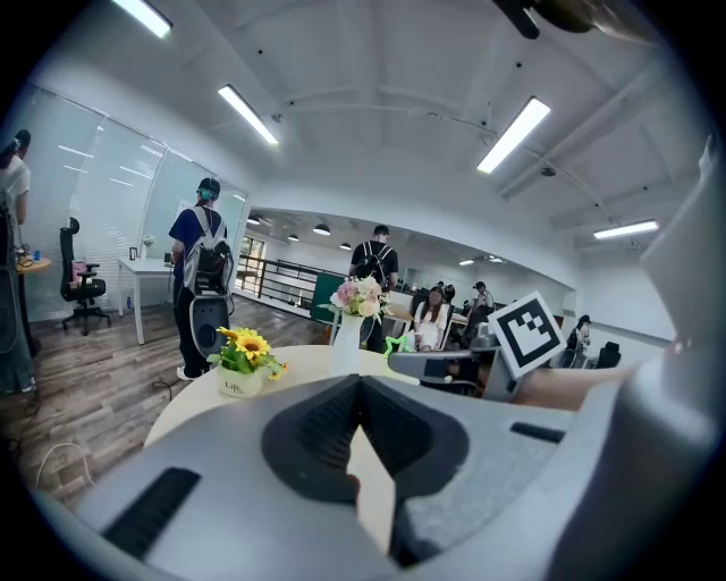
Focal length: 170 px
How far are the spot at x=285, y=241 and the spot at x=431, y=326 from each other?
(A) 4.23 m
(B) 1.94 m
(A)
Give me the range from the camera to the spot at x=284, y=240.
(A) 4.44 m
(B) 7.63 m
(A)
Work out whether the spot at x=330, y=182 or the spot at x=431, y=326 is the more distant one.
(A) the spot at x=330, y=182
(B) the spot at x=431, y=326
(A)
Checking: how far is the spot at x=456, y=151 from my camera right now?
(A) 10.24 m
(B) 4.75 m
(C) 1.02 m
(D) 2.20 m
(D)
